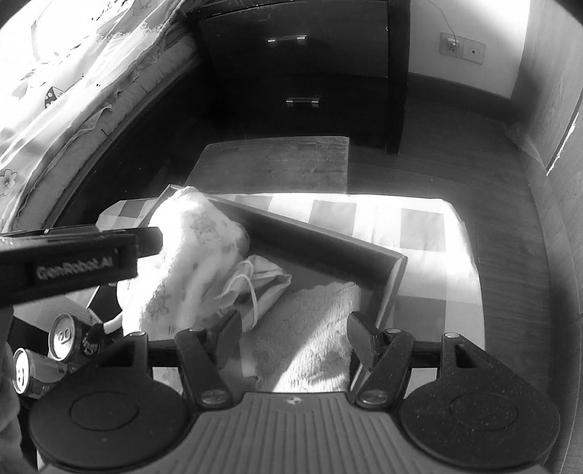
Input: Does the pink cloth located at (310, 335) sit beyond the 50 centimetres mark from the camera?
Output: nope
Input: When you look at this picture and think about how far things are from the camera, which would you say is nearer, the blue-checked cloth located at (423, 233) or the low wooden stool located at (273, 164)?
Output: the blue-checked cloth
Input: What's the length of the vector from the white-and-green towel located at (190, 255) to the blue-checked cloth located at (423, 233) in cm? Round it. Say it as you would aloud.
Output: twenty-four centimetres
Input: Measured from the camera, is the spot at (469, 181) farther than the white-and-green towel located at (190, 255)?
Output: yep
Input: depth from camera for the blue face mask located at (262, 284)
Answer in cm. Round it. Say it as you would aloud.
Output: twenty-four centimetres
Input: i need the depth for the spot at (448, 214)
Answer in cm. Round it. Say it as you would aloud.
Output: twenty-nine centimetres
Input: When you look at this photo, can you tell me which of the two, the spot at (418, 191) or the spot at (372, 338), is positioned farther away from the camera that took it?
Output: the spot at (418, 191)
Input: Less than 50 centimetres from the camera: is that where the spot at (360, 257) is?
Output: yep
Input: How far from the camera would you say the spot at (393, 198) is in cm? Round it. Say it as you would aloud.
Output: thirty-one centimetres
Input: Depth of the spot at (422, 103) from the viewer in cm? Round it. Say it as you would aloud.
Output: eighty-two centimetres
